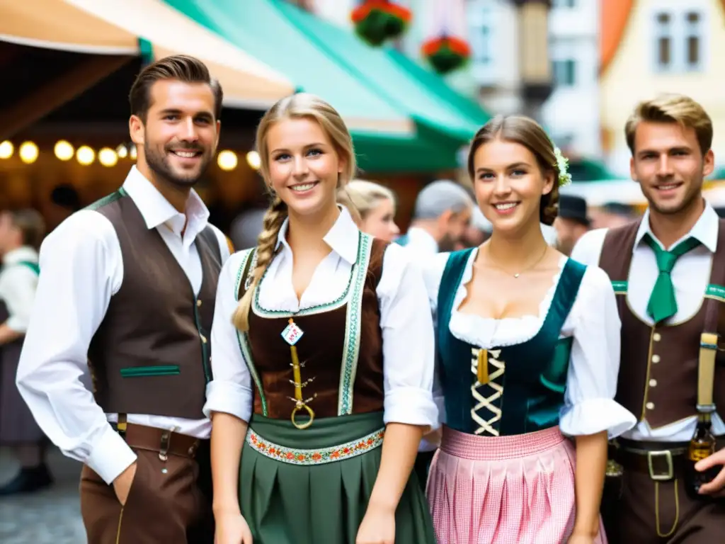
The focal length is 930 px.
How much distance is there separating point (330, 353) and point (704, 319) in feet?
3.73

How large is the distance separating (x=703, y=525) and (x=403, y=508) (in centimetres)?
96

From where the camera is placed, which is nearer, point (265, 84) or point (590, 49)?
point (265, 84)

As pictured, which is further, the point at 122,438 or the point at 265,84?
the point at 265,84

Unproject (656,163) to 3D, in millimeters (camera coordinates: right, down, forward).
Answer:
(866, -320, 2730)

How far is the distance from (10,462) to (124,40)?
3.91 m

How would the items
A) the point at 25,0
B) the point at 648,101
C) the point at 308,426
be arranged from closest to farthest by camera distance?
1. the point at 308,426
2. the point at 648,101
3. the point at 25,0

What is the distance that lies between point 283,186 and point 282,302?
29cm

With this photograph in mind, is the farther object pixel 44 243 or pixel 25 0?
pixel 25 0

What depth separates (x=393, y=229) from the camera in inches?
163

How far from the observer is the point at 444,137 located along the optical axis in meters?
9.51

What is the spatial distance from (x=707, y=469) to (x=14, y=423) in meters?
4.52

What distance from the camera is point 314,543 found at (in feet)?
7.37

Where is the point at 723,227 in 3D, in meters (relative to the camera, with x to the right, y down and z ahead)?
(1.08, -0.13, 2.77)

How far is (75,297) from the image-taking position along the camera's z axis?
2.36 metres

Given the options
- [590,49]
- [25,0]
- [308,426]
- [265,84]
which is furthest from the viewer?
[590,49]

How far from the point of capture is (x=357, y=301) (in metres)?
2.23

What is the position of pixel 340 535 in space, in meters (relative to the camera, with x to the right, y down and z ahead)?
(-0.05, 0.63, 2.23)

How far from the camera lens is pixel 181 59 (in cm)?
257

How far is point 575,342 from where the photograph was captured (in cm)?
238

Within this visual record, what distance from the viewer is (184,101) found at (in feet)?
8.42

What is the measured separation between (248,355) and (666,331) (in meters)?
1.22

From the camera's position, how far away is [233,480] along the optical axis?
2.29 meters
